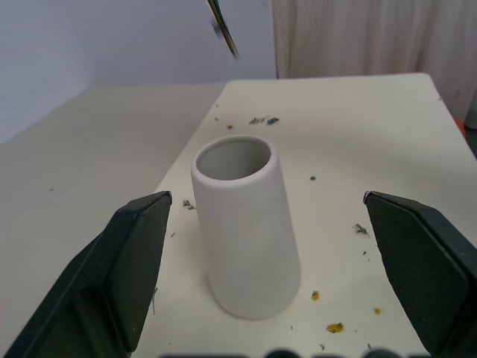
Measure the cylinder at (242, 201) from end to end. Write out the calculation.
Physical size ≈ 14.2 cm
Endpoints: (231, 136), (262, 318)
Apparent size = √((262 − 231)² + (318 − 136)²) = 185 px
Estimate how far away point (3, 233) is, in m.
0.365
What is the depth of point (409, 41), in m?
1.284
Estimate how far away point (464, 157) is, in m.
0.353
